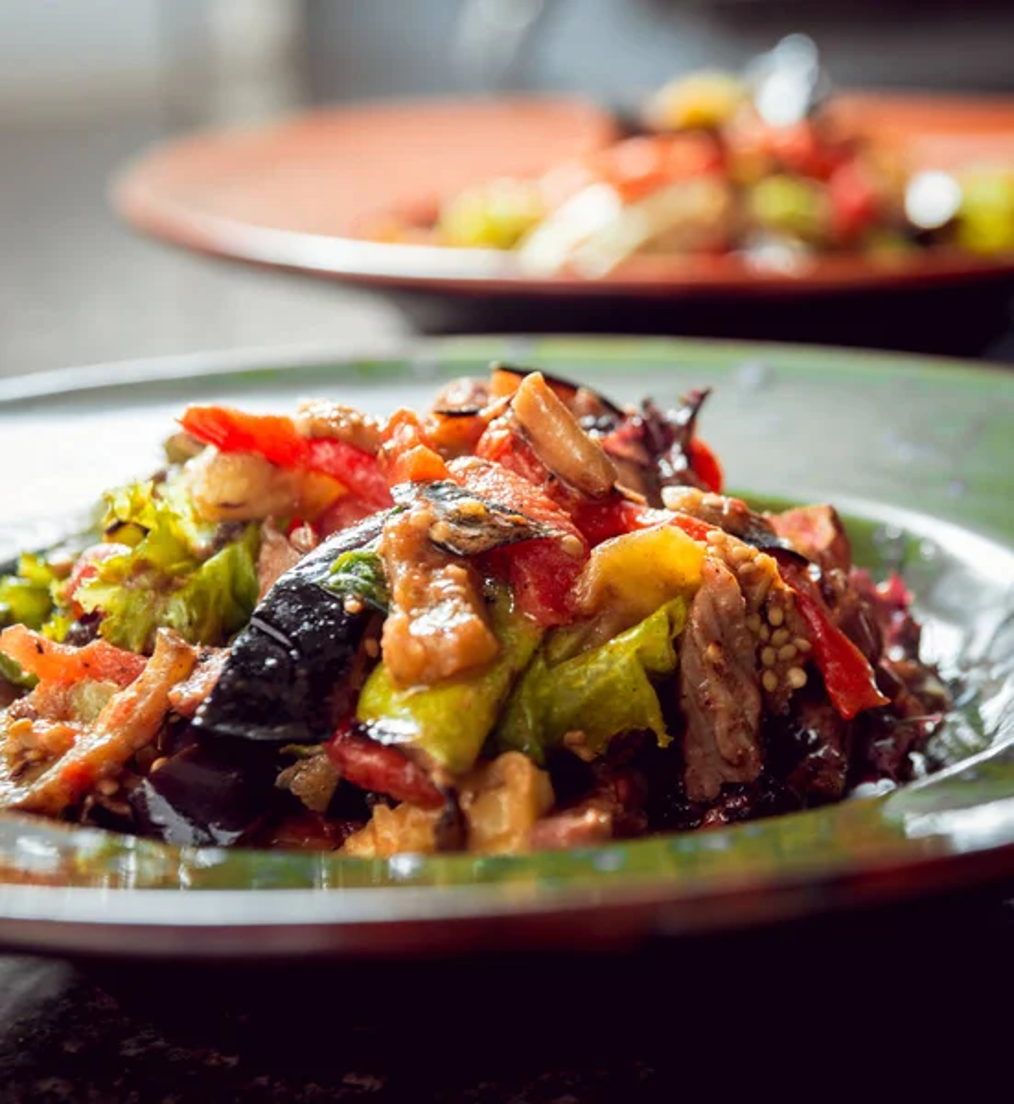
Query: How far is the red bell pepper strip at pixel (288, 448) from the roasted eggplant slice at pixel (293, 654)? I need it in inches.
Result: It comes to 3 in.
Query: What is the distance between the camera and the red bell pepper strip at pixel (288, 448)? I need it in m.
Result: About 0.48 m.
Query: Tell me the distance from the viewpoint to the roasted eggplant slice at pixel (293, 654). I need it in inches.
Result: About 16 in.
